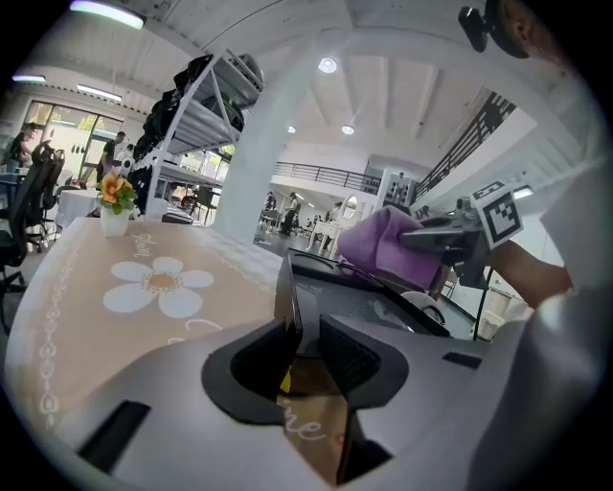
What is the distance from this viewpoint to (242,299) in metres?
0.216

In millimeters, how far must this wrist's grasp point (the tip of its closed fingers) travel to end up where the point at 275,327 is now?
38

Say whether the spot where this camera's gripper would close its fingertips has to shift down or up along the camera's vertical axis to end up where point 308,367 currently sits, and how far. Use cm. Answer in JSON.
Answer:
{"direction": "down", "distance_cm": 4.2}

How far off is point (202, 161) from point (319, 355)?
20.307ft

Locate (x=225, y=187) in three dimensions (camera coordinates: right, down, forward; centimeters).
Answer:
(-53.3, -40.4, 88.7)

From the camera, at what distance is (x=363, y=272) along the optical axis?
29.6cm

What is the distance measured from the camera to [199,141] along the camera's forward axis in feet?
3.631

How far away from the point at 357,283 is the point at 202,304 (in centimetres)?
24.8

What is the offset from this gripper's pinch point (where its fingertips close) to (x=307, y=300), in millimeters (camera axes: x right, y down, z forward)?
(-3, 7, 45)

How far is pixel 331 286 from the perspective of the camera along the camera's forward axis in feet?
0.742

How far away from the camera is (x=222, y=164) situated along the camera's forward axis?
4.424 metres

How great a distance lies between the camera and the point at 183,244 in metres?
0.332

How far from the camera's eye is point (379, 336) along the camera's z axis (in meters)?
0.060

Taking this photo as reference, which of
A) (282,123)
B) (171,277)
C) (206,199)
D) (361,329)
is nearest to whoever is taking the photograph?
(361,329)

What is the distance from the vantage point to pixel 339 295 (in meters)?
0.184

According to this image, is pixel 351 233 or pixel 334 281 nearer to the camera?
pixel 334 281

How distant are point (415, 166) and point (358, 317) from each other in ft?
18.933

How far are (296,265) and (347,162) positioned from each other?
5477 mm

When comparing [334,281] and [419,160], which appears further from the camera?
[419,160]

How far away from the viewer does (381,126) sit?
12.111 feet

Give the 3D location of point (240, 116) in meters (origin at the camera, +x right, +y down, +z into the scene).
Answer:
(-0.484, -1.010, 0.851)

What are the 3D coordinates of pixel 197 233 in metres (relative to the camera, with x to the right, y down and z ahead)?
(-0.388, -0.047, 0.465)

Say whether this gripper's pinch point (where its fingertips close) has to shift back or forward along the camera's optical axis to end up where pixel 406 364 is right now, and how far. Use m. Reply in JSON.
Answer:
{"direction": "back", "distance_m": 0.071}

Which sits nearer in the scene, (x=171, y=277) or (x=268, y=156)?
(x=171, y=277)

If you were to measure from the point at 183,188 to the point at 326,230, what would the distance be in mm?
4820

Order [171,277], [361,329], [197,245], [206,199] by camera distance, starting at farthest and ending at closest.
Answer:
[206,199], [197,245], [171,277], [361,329]

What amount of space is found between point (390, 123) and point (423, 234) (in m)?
5.968
